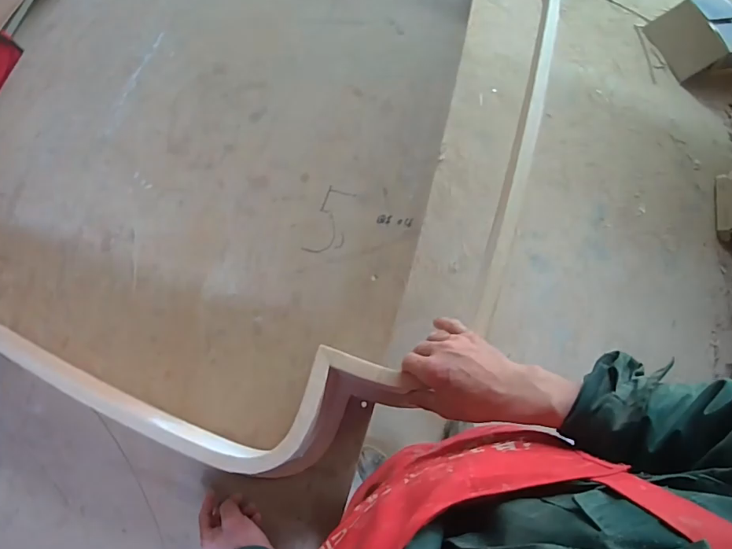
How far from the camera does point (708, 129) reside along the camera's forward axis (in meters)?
1.67

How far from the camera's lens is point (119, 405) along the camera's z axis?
52.2 centimetres

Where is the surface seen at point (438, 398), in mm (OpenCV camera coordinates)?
(74, 123, 471)

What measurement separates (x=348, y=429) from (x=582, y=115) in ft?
5.31

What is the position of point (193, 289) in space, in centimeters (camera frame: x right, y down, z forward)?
(-25.2, 2.0, 67.7)

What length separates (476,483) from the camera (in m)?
0.32

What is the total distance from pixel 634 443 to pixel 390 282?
0.40m

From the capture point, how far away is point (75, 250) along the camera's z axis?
0.70 m

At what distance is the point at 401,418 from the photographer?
1272mm

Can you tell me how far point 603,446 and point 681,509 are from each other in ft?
0.57

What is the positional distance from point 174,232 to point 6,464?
0.50 m

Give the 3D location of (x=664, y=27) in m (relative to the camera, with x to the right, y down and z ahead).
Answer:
(1.434, -1.190, 1.774)

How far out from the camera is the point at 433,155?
73.7cm

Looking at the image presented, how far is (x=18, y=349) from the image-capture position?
1.792 ft

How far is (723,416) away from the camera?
0.30 metres

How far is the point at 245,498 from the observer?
1.924ft
